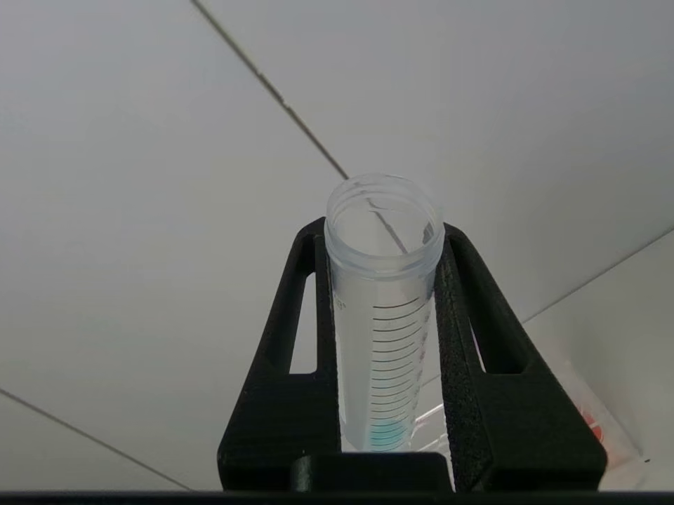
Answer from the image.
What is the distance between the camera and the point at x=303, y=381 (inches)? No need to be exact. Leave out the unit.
3

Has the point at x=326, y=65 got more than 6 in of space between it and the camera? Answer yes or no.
yes

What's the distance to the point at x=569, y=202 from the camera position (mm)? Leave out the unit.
426

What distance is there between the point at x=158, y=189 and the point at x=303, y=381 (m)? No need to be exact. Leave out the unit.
0.33

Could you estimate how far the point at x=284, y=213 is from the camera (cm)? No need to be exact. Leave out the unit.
39

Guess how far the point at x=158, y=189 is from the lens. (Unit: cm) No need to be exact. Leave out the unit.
37

